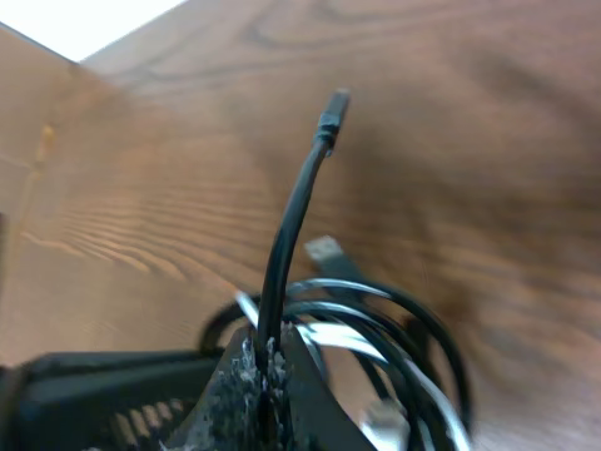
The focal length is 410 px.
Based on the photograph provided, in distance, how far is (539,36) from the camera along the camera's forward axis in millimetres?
232

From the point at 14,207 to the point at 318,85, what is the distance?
2.119 ft

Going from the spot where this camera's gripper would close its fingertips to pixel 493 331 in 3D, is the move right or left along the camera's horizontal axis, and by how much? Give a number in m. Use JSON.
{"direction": "right", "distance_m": 0.104}

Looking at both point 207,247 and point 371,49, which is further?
point 207,247

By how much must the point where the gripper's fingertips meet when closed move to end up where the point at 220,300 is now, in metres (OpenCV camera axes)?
(-0.054, 0.025, 0.228)

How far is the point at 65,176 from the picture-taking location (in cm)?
59.5

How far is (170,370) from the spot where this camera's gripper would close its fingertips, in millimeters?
63

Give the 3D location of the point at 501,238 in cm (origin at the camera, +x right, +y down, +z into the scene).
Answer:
(10.1, 0.7, 21.7)

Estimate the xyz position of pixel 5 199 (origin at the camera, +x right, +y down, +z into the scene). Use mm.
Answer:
(-526, -46, 669)

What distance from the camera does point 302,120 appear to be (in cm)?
32.1

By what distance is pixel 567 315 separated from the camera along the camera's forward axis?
0.193 m

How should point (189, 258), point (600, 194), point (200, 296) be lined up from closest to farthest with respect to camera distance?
point (600, 194), point (200, 296), point (189, 258)

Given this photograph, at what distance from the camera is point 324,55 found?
0.326m

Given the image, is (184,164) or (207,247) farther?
(184,164)

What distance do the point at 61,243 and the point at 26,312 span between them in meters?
0.122

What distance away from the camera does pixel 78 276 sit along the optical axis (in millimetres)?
485

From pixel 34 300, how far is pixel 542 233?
0.615 metres

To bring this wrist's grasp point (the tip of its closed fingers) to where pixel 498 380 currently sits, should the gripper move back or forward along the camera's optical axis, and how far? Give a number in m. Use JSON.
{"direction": "forward", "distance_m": 0.107}

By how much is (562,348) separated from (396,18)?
230mm

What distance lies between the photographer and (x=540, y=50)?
23.0 cm

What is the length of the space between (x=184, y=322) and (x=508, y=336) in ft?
0.802

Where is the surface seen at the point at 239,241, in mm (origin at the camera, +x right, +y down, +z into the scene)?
(-50, 13, 328)

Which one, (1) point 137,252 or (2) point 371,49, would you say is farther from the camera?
(1) point 137,252

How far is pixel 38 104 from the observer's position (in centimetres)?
69.7

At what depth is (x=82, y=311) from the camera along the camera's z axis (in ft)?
1.494

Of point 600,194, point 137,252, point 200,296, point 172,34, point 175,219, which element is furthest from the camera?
point 172,34

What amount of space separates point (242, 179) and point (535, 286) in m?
0.225
